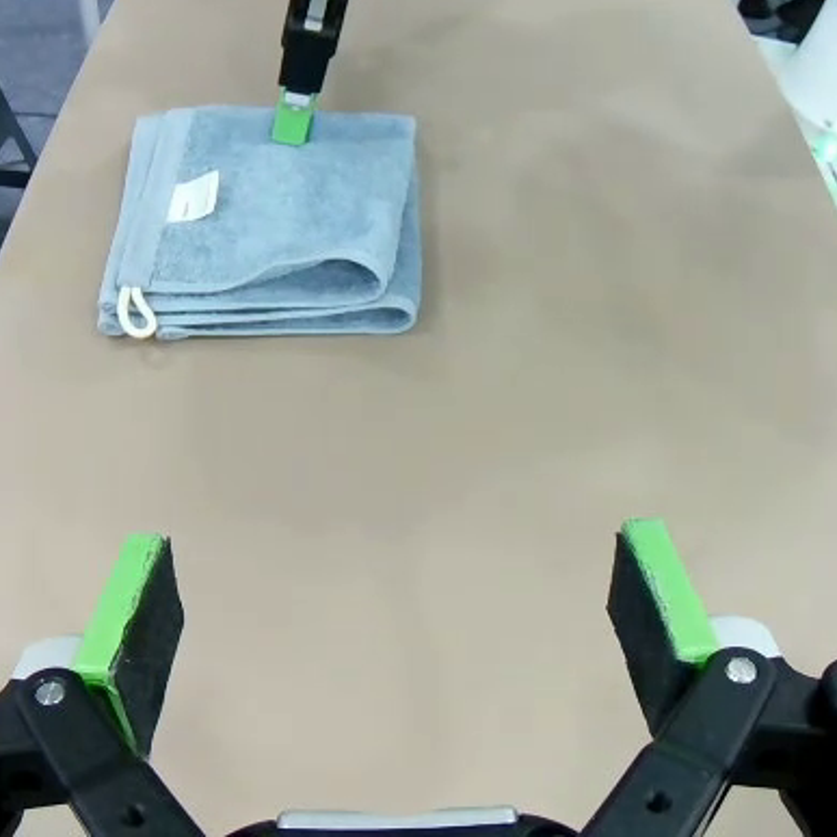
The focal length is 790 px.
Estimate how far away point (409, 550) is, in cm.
37.3
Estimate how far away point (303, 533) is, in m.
0.374
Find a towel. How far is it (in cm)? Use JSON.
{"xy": [301, 247], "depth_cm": 44.8}
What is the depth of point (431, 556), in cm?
37.2
